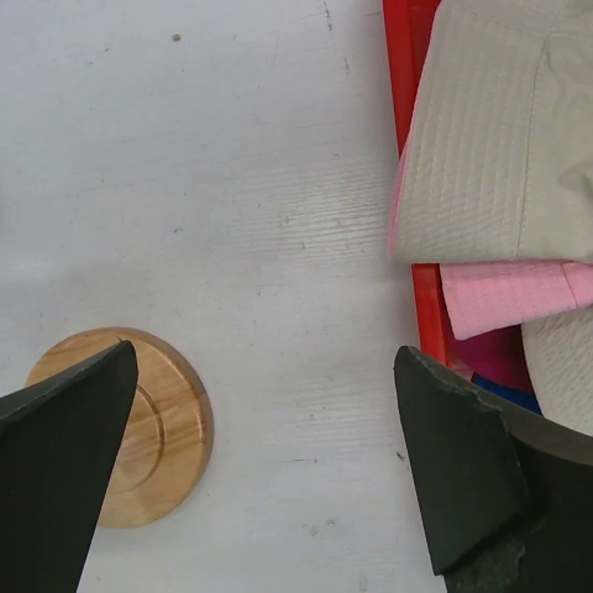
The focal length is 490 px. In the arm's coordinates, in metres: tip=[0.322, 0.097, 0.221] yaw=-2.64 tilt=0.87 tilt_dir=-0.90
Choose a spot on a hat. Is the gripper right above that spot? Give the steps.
Hat: at (546, 129)
Spot straight below the gripper: (329, 316)
Error right in the image: about 0.110 m
Error up in the image: about 0.096 m
Image right, in the arm's axes = (cos(yaw), sin(yaw)) = (cos(-2.64), sin(-2.64)) = (-0.877, -0.481)
Image up, in the arm's axes = (-sin(yaw), cos(yaw)) = (0.481, -0.877)
Move = error right * image right + error up * image up = 0.110 * (-0.877, -0.481) + 0.096 * (0.481, -0.877) = (-0.050, -0.137) m
Target = tip + move = (0.322, 0.097) + (-0.050, -0.137) = (0.272, -0.040) m
Length of the move = sqrt((-0.050)^2 + (-0.137)^2) = 0.146 m
Lined up (within 0.02 m)? 0.146 >= 0.02, so no
